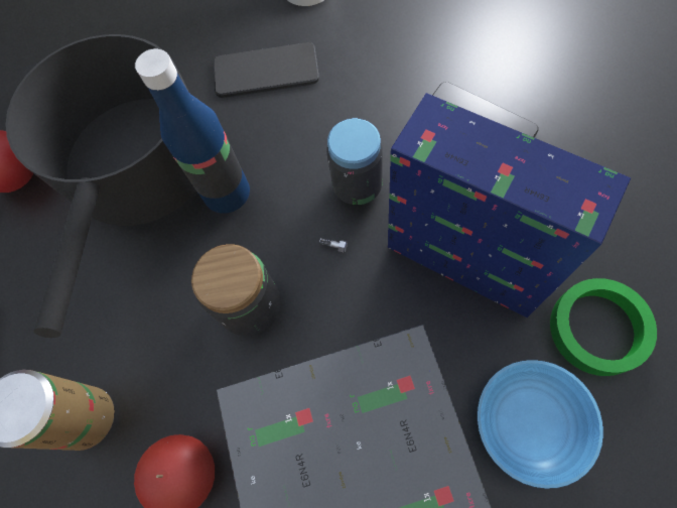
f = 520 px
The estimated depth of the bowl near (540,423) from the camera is 53.0 centimetres.
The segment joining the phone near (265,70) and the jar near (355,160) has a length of 25.8 centimetres.
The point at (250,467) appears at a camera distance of 45.6 centimetres.
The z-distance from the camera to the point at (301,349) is 58.2 centimetres.
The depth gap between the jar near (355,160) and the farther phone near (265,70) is 16.9 centimetres.
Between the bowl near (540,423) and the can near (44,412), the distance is 46.8 centimetres.
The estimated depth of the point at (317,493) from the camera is 44.4 centimetres.
